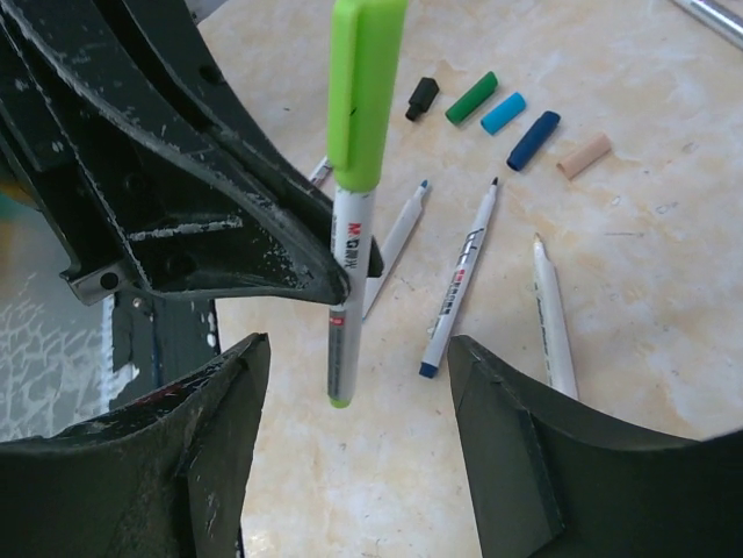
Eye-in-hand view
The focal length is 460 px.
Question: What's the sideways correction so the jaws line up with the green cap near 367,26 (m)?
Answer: 0.003 m right

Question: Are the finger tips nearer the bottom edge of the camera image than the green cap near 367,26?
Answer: yes

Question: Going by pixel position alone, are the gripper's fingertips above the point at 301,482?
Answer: yes

